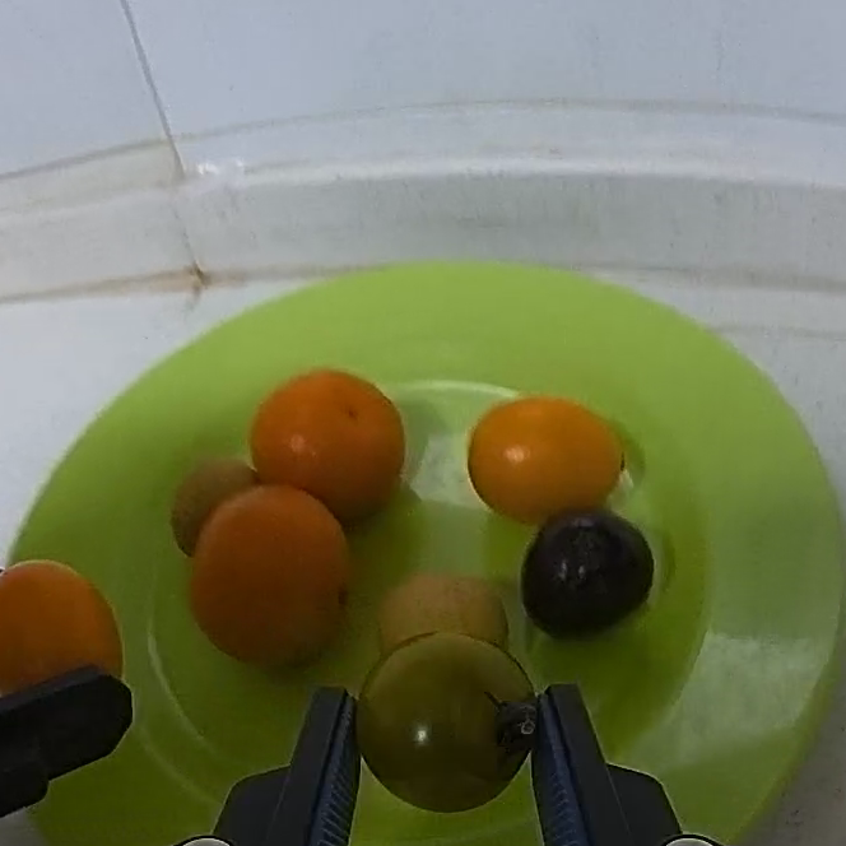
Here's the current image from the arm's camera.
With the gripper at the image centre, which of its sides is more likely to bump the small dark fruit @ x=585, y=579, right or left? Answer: Right
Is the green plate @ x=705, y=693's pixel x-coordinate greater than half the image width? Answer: Yes
